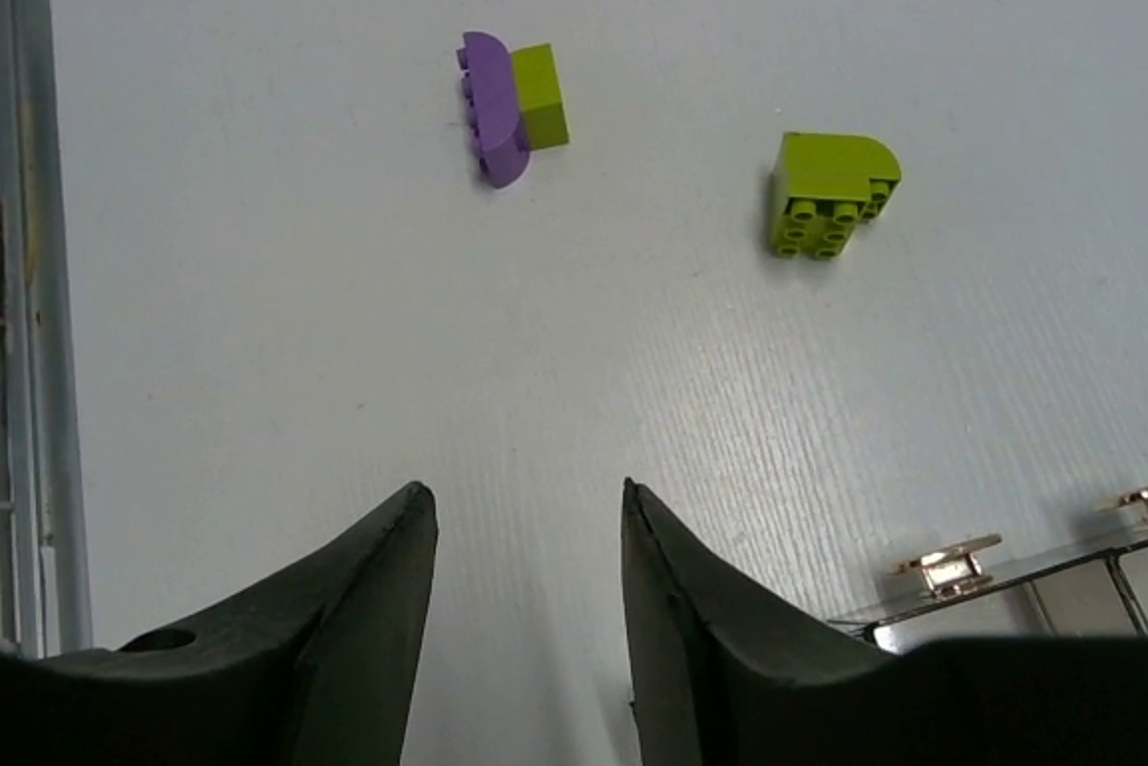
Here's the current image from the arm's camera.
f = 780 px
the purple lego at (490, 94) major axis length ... 7 cm
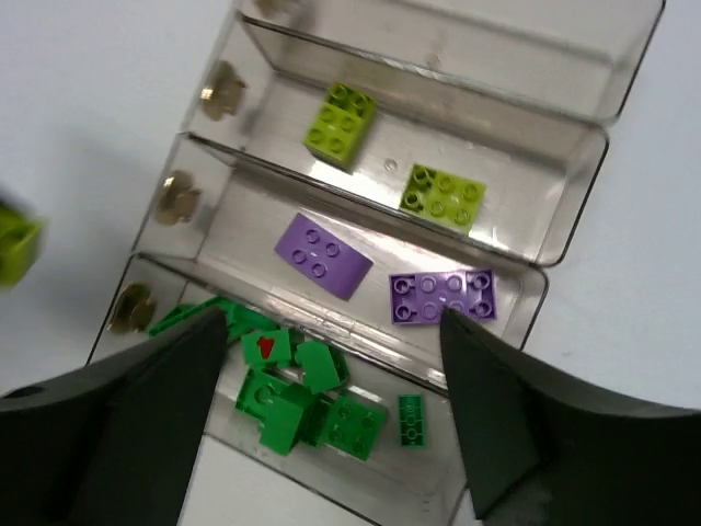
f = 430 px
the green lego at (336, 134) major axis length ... 5 cm
